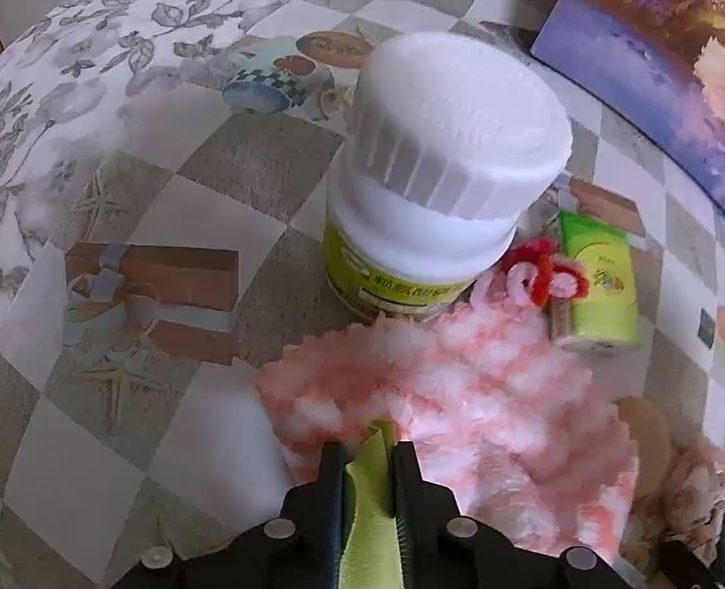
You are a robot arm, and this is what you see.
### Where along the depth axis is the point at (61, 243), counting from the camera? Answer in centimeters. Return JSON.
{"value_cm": 15.7}

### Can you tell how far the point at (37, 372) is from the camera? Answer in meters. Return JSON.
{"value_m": 0.135}

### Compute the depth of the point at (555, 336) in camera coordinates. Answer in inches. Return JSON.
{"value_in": 6.5}

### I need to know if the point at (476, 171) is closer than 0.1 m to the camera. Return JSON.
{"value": true}

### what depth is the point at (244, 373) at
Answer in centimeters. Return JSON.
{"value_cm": 14.9}

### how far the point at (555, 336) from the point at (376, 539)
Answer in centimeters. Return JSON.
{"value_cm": 12.0}

